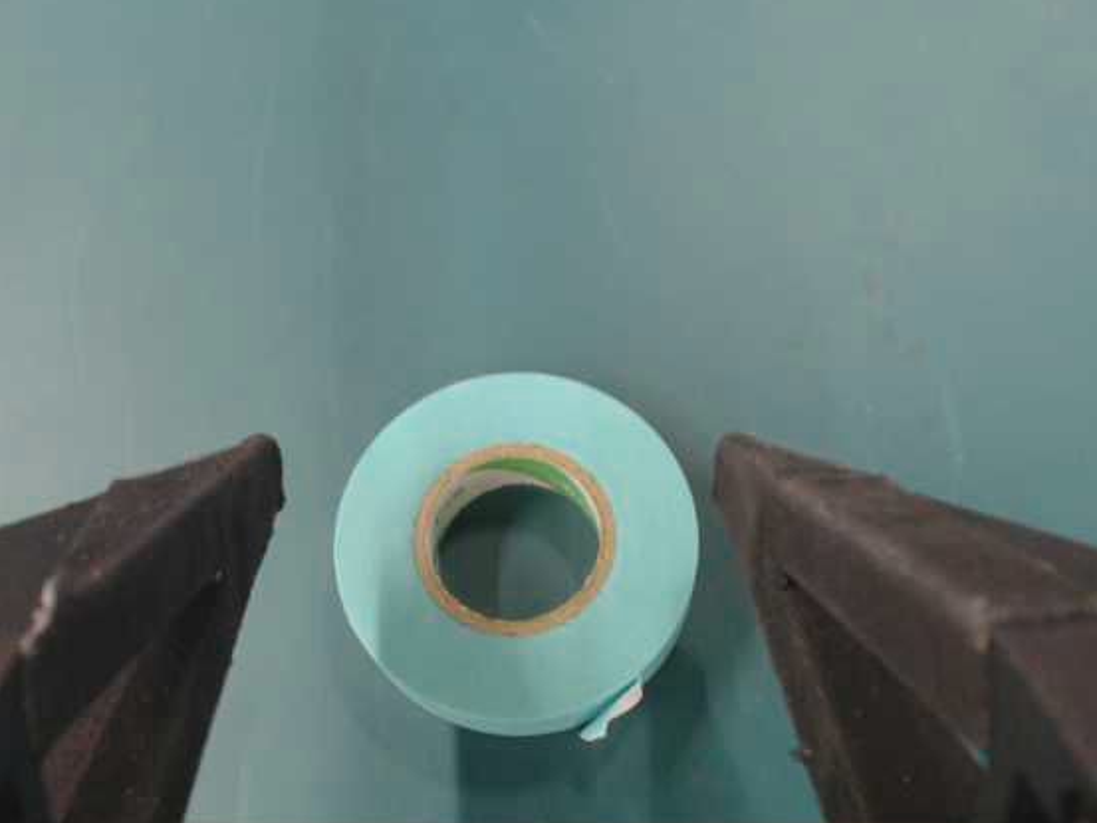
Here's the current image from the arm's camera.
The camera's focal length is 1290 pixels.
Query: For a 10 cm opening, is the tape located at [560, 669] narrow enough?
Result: Yes.
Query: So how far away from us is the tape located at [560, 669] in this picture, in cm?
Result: 17.9 cm.
